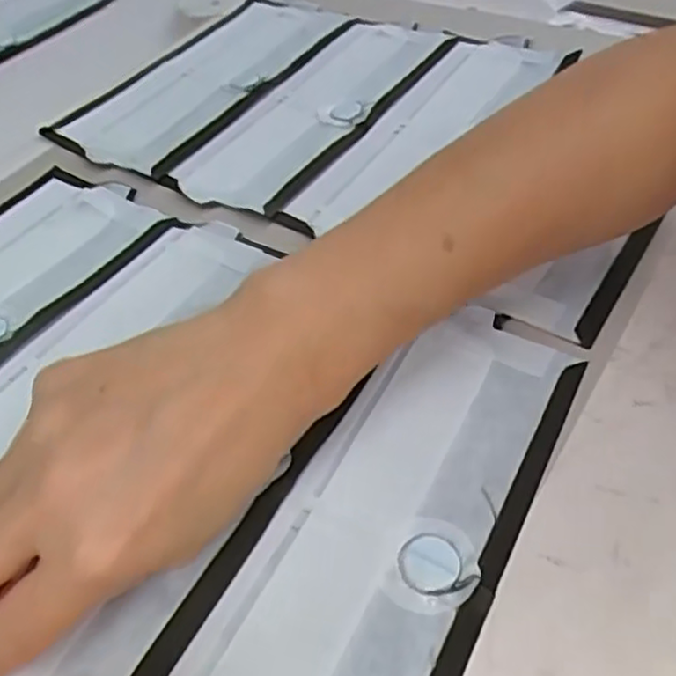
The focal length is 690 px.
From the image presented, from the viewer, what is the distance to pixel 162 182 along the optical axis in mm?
416

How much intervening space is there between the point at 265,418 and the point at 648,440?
158mm

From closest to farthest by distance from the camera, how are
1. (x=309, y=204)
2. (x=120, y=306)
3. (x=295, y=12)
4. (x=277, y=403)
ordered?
1. (x=277, y=403)
2. (x=120, y=306)
3. (x=309, y=204)
4. (x=295, y=12)

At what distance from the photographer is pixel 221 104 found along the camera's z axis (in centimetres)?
46.6

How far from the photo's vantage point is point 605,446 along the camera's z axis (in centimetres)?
27.8

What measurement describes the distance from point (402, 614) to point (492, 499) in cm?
5.7

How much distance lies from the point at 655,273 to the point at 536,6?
0.40m

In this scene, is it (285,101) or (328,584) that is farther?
(285,101)

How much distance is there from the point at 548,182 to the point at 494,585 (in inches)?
6.04

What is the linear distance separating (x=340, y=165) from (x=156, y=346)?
0.21 m

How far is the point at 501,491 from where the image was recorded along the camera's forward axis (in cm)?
26.8

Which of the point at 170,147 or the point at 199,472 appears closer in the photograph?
the point at 199,472

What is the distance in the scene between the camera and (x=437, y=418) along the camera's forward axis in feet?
0.96

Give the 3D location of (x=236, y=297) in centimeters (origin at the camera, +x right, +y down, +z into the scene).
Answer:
(-3.5, -1.4, 24.0)

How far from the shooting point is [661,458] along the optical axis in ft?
0.89

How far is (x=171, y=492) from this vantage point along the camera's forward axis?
20.7 cm

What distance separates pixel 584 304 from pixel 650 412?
62 mm

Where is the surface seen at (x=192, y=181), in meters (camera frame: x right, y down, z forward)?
(-0.087, -0.094, 0.412)

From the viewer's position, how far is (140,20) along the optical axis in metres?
0.58

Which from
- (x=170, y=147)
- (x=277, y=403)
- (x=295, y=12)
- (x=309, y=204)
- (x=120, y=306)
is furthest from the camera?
(x=295, y=12)

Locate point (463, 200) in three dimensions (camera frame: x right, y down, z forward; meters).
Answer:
(0.047, -0.052, 0.260)

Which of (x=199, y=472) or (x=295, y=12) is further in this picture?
(x=295, y=12)

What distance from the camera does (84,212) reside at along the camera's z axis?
0.40 metres
